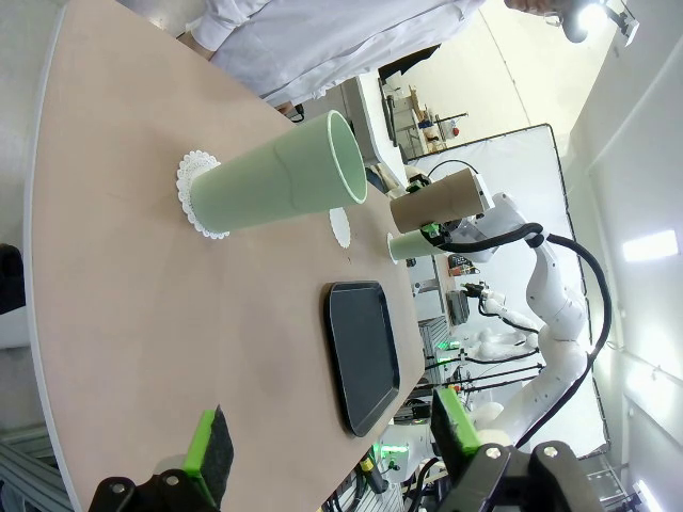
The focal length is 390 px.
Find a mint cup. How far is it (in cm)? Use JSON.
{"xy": [280, 178], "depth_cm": 31.9}
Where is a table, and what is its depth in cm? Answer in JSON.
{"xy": [160, 320], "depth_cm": 29.8}
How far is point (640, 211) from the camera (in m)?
2.367
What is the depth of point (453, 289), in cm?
273.3
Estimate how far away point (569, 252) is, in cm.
337.4
